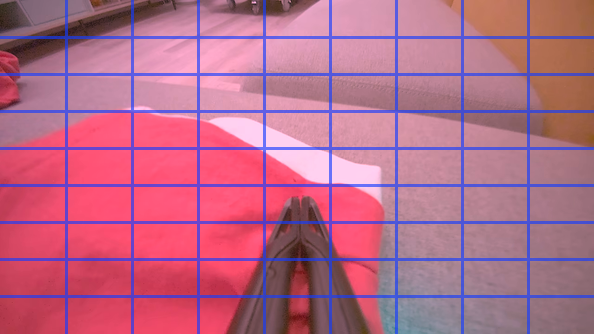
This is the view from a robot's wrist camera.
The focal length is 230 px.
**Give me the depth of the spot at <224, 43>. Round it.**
60 inches

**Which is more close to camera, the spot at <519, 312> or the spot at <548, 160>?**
the spot at <519, 312>

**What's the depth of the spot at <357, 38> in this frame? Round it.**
18 inches

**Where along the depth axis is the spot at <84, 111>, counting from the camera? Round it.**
9 inches

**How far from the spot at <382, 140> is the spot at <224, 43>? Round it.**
68 inches

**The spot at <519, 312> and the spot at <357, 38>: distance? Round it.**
19 inches

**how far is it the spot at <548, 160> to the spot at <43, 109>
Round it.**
19 inches

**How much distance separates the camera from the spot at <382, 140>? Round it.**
8 inches

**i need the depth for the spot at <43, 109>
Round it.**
9 inches

